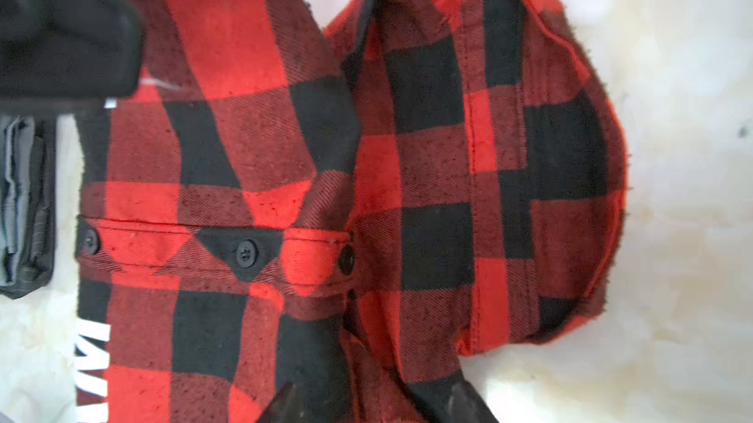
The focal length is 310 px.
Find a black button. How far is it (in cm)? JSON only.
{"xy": [246, 251], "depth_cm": 14.5}
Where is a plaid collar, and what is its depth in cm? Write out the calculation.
Location: (419, 230)
Edge pixels: (79, 222), (620, 225)
Size in the image = √((620 - 79)² + (225 - 222)²) = 541 px
Physical size ≈ 24.5 cm
Depth = focal length × physical size / size in the image = 310 × 24.5 / 541 = 14.0 cm
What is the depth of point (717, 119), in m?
0.115
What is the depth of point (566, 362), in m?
0.131
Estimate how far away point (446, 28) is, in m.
0.139
